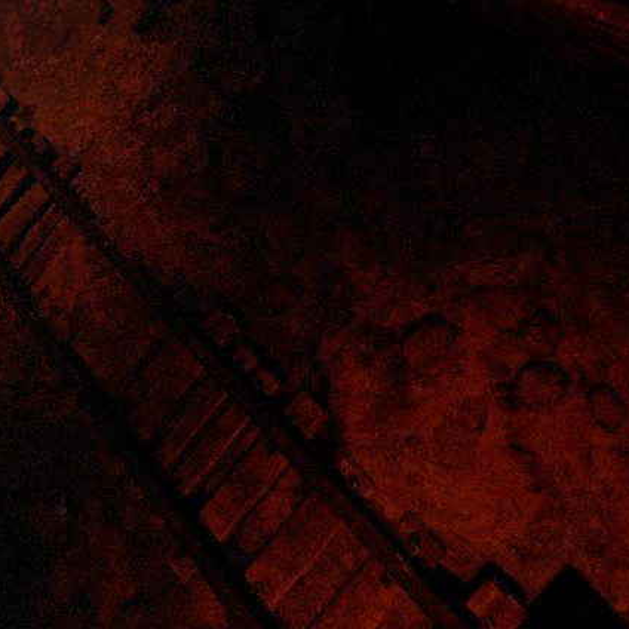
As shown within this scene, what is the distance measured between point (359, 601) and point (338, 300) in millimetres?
1537

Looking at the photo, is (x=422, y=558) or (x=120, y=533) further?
(x=120, y=533)

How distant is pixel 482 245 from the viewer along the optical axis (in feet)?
7.91

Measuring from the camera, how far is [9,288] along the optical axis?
3.53 m

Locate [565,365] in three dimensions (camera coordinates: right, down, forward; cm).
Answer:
(119, 24, 213)

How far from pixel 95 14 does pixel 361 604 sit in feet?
16.3

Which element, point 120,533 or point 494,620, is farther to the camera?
point 120,533

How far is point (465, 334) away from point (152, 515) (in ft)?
6.47

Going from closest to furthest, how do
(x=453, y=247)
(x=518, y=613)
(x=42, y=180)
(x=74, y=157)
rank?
(x=518, y=613) < (x=453, y=247) < (x=42, y=180) < (x=74, y=157)

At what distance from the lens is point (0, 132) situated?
408 cm

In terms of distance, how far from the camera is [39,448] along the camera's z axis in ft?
11.2

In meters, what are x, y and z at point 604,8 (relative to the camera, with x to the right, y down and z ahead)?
(0.91, -0.95, 1.45)

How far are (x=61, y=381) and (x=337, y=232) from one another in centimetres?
206

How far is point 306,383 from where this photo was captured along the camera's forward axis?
2657mm

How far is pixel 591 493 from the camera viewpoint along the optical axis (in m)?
1.99

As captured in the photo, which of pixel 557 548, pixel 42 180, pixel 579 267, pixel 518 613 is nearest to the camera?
pixel 518 613

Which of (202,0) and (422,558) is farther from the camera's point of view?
(202,0)

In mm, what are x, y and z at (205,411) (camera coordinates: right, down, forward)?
(-600, 554, 2717)

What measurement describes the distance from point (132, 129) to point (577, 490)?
3.72 m

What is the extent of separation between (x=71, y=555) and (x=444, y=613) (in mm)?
2446

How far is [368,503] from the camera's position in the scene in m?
2.19

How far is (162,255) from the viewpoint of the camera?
319cm

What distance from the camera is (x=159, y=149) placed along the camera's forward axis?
3.48 meters
